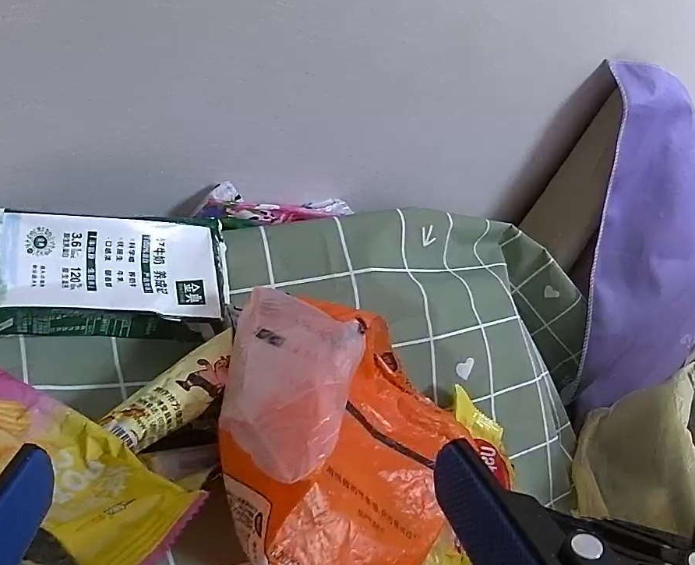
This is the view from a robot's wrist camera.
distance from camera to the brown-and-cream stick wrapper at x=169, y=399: 0.174 m
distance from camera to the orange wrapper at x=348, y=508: 0.164 m
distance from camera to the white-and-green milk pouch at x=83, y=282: 0.192 m
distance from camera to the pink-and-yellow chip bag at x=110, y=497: 0.122 m
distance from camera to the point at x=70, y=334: 0.203 m
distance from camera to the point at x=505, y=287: 0.364 m
